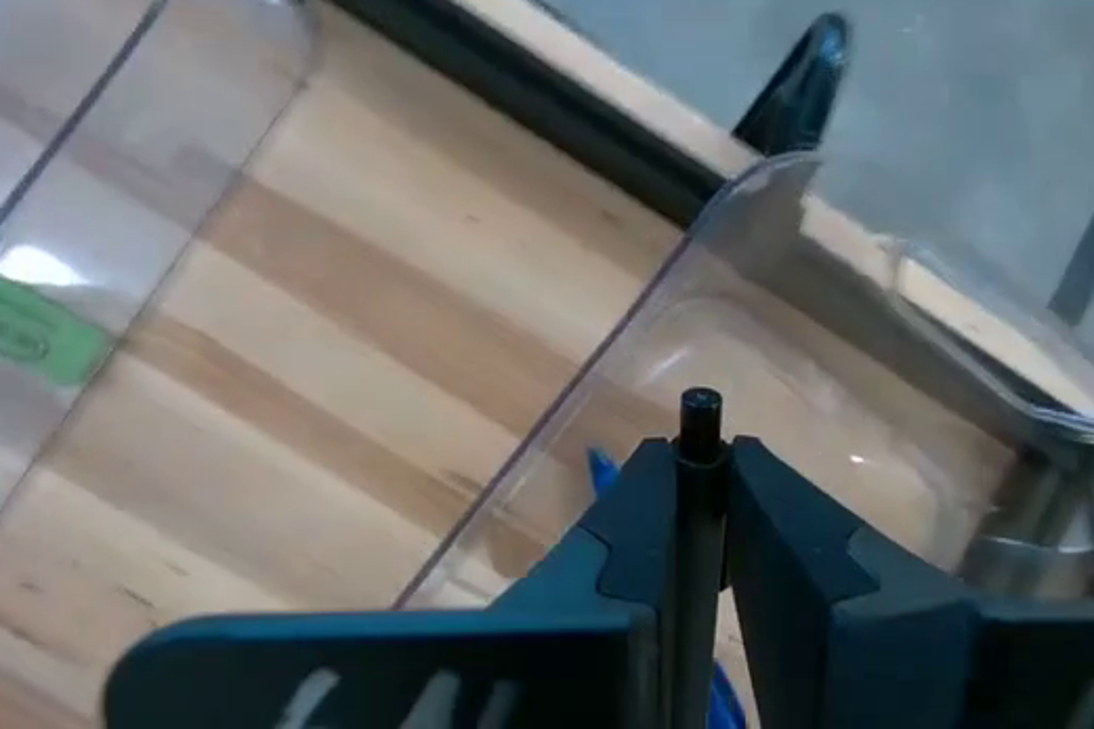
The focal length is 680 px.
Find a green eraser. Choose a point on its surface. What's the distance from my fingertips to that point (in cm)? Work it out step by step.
Where the fingertips would meet: pixel (706, 467), depth: about 10.9 cm
Green eraser: pixel (9, 318), depth: about 22.1 cm
Forward = object depth - fingertip depth = 22.1 - 10.9 = 11.2 cm
Right of the fingertips: about -21.8 cm
Down from the fingertips: about -2.9 cm
Straight-line distance = sqrt(forward^2 + right^2 + down^2) = sqrt(11.2^2 + (-21.8)^2 + (-2.9)^2) = 24.7 cm
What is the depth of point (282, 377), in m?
0.235
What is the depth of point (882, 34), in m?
1.145
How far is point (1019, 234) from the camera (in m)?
1.159
